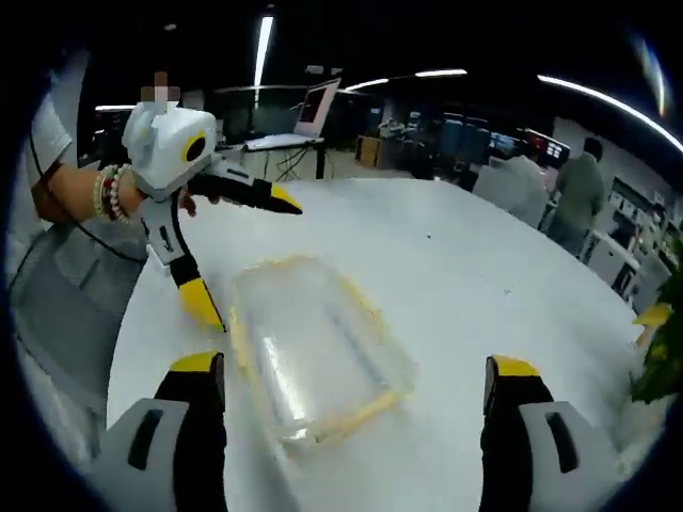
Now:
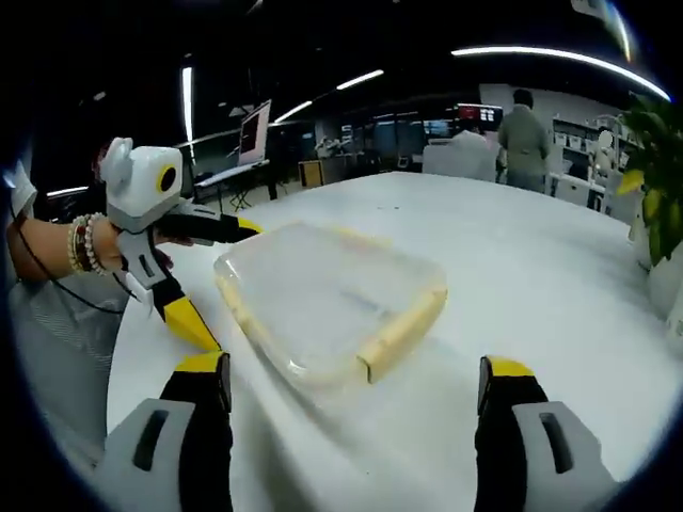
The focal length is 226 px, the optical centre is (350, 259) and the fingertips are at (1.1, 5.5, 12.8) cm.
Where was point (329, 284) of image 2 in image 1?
[332, 328]
